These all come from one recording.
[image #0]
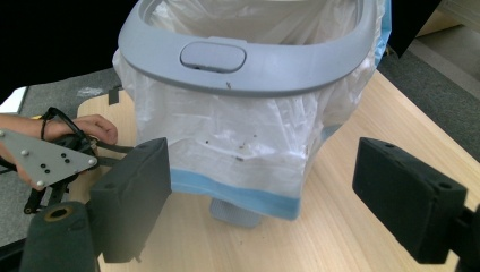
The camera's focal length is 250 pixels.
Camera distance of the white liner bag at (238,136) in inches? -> 6.2
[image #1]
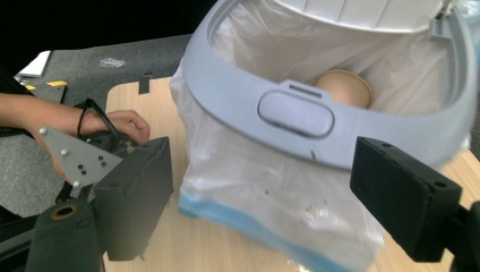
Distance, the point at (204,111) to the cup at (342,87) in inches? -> 7.8
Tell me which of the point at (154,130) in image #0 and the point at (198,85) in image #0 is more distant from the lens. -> point at (154,130) in image #0
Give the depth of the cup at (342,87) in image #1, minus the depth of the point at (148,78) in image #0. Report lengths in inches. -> 4.9
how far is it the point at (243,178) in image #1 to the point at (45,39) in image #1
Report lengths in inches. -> 61.6
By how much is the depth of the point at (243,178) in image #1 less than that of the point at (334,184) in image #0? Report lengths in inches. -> 7.6
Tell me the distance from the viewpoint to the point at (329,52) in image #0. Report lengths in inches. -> 5.7
